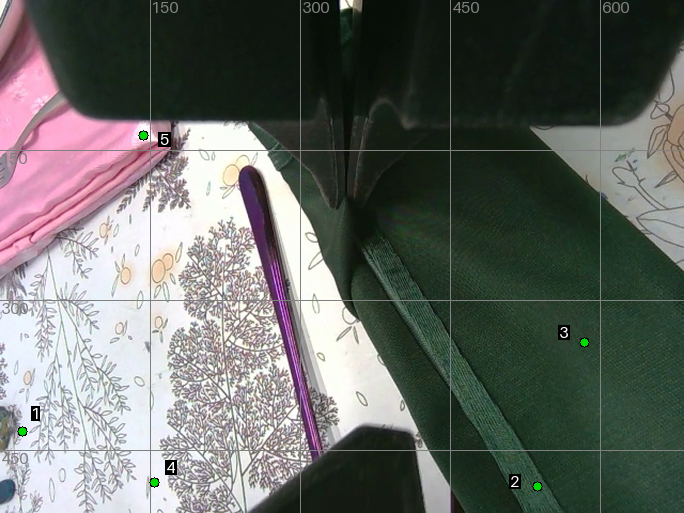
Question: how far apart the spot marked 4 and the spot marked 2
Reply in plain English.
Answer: approx 16cm

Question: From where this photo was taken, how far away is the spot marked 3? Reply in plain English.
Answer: 11cm from the camera.

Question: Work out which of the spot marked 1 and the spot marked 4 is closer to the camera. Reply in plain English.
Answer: Closer: the spot marked 4

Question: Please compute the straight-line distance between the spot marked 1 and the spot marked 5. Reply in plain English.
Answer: That's roughly 18cm.

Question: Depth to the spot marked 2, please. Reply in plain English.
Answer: The camera is 11cm from the spot marked 2.

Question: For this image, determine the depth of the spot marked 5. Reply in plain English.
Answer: Close to 20cm.

